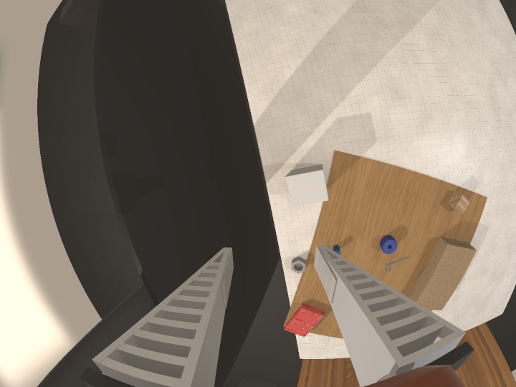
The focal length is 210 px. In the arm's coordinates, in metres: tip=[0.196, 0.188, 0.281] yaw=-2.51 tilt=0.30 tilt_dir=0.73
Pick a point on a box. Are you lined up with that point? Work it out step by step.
Box: pixel (307, 185)
Spot straight below the gripper: (303, 184)
Error right in the image: about 0.005 m
Error up in the image: about -0.001 m
Image right, in the arm's axes = (cos(yaw), sin(yaw)) = (cos(-2.51), sin(-2.51)) = (-0.807, -0.590)
Image up, in the arm's axes = (-sin(yaw), cos(yaw)) = (0.590, -0.807)
Move = error right * image right + error up * image up = 0.005 * (-0.807, -0.590) + (-0.001) * (0.590, -0.807) = (-0.005, -0.002) m
Target = tip + move = (0.196, 0.188) + (-0.005, -0.002) = (0.191, 0.186) m
Length of the move = sqrt((-0.005)^2 + (-0.002)^2) = 0.005 m
Lined up (within 0.02 m)? 0.005 < 0.02, so yes
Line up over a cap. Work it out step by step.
Cap: pixel (337, 249)
Spot straight below the gripper: (303, 184)
Error right in the image: about 0.074 m
Error up in the image: about -0.145 m
Image right, in the arm's axes = (cos(yaw), sin(yaw)) = (cos(-2.51), sin(-2.51)) = (-0.807, -0.590)
Image up, in the arm's axes = (-sin(yaw), cos(yaw)) = (0.590, -0.807)
Move = error right * image right + error up * image up = 0.074 * (-0.807, -0.590) + (-0.145) * (0.590, -0.807) = (-0.145, 0.073) m
Target = tip + move = (0.196, 0.188) + (-0.145, 0.073) = (0.051, 0.261) m
Length of the move = sqrt((-0.145)^2 + 0.073^2) = 0.162 m
Lined up to begin with (within 0.02 m)? 0.162 >= 0.02, so no
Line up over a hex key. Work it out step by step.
Hex key: pixel (395, 263)
Spot straight below the gripper: (303, 184)
Error right in the image: about 0.222 m
Error up in the image: about -0.183 m
Image right, in the arm's axes = (cos(yaw), sin(yaw)) = (cos(-2.51), sin(-2.51)) = (-0.807, -0.590)
Image up, in the arm's axes = (-sin(yaw), cos(yaw)) = (0.590, -0.807)
Move = error right * image right + error up * image up = 0.222 * (-0.807, -0.590) + (-0.183) * (0.590, -0.807) = (-0.287, 0.017) m
Target = tip + move = (0.196, 0.188) + (-0.287, 0.017) = (-0.091, 0.205) m
Length of the move = sqrt((-0.287)^2 + 0.017^2) = 0.288 m
Lined up to begin with (within 0.02 m)? 0.288 >= 0.02, so no
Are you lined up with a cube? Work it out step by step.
Cube: pixel (459, 202)
Spot straight below the gripper: (303, 184)
Error right in the image: about 0.337 m
Error up in the image: about -0.024 m
Image right, in the arm's axes = (cos(yaw), sin(yaw)) = (cos(-2.51), sin(-2.51)) = (-0.807, -0.590)
Image up, in the arm's axes = (-sin(yaw), cos(yaw)) = (0.590, -0.807)
Move = error right * image right + error up * image up = 0.337 * (-0.807, -0.590) + (-0.024) * (0.590, -0.807) = (-0.286, -0.179) m
Target = tip + move = (0.196, 0.188) + (-0.286, -0.179) = (-0.090, 0.009) m
Length of the move = sqrt((-0.286)^2 + (-0.179)^2) = 0.337 m
Lined up (within 0.02 m)? 0.337 >= 0.02, so no
